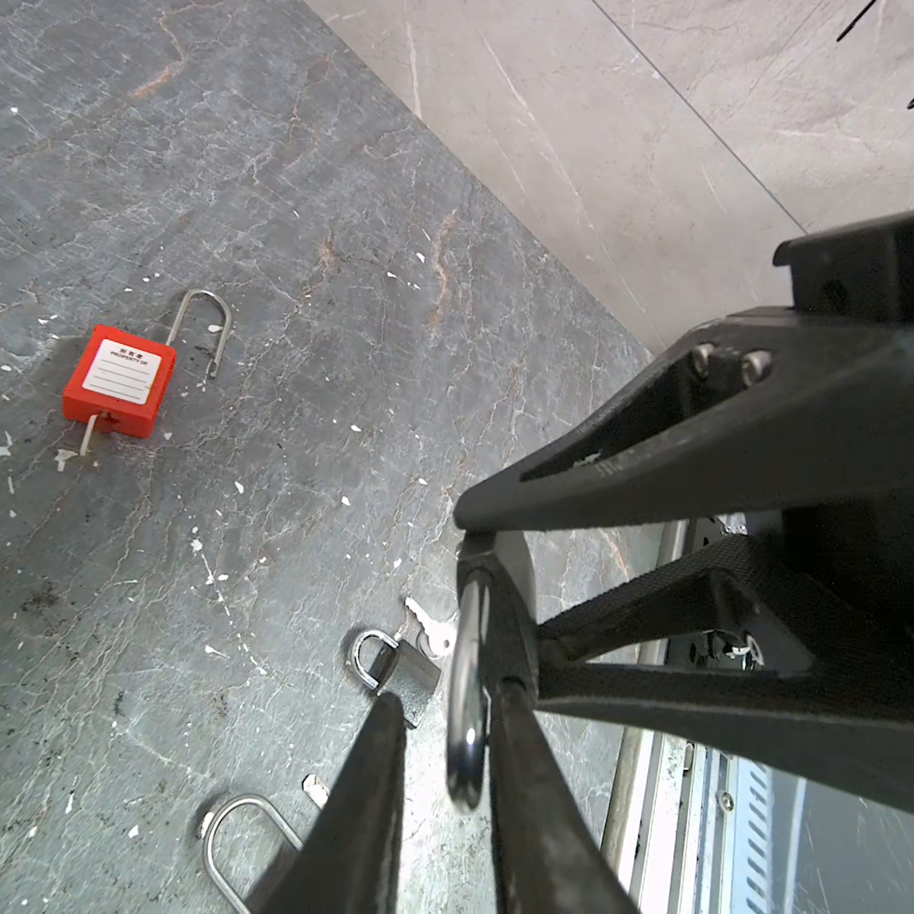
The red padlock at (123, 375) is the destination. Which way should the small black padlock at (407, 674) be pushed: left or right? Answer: left
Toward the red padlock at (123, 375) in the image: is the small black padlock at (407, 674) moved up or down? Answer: up
